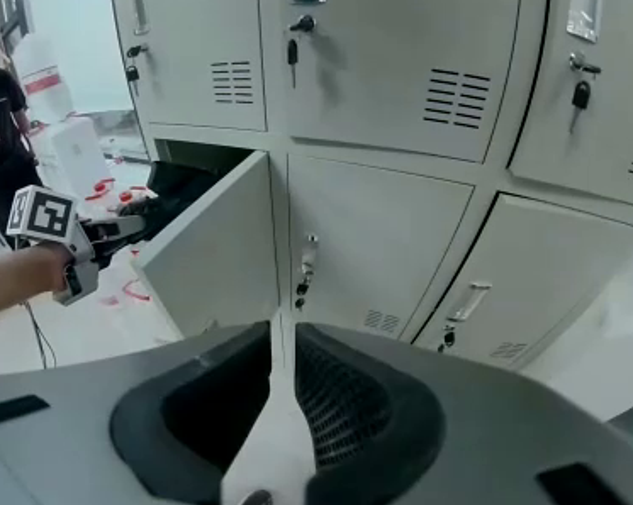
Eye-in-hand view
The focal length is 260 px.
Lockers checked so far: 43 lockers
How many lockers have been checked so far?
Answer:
43 lockers
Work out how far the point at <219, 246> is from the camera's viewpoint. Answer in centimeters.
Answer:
31.1 cm
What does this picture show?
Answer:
It shows a gripper's view of pale metal lockers, with another hand-held device near one that is open.
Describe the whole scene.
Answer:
A bank of pale grey lockers with keys hanging from their locks fills most of the view, and one lower locker on the left has its door swung open. A hand-held device with a black and white square marker reaches in from the left near a dark item at the open locker. A gripper with dark pads is in the foreground, and a white floor with scattered red items is visible at the left.
